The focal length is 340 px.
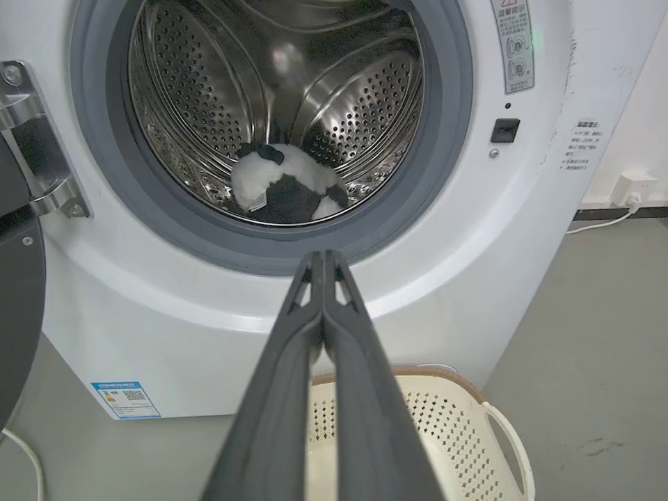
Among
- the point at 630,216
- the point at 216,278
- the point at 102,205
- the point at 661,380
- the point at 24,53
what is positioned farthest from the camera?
the point at 630,216

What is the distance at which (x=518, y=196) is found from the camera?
1.154ft

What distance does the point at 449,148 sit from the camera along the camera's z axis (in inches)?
12.97

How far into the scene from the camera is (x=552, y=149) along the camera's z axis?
319 mm

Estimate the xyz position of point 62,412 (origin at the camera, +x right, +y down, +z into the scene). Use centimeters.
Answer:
(-47.9, 28.7, 57.3)

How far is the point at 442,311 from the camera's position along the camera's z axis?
0.436 meters

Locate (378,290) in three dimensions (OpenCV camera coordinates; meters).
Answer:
(0.055, 0.049, 0.429)

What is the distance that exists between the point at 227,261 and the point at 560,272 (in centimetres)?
88.2

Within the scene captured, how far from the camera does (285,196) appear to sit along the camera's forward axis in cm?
50.3

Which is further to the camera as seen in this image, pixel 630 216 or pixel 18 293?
pixel 630 216

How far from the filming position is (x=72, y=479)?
492mm

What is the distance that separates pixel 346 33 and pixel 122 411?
77.0 cm

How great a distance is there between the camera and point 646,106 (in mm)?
868

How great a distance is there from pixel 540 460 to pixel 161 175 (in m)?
0.704

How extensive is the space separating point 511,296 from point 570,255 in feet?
2.261

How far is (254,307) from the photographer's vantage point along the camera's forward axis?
0.433 m

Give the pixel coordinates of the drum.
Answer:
(202, 104)

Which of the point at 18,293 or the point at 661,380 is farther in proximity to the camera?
the point at 661,380
